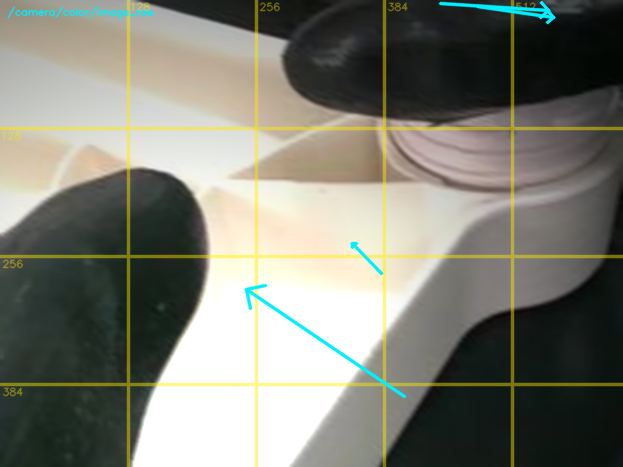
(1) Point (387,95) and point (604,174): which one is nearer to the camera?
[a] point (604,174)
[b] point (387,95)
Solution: [b]
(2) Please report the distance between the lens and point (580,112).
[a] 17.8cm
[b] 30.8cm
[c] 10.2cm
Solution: [a]
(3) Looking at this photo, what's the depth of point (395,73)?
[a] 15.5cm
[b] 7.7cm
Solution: [a]
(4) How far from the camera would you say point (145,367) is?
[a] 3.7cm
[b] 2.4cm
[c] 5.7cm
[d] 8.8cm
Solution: [d]
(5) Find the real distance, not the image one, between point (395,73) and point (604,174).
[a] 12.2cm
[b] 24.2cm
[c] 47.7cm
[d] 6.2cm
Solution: [d]
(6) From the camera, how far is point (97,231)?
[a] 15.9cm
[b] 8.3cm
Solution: [b]
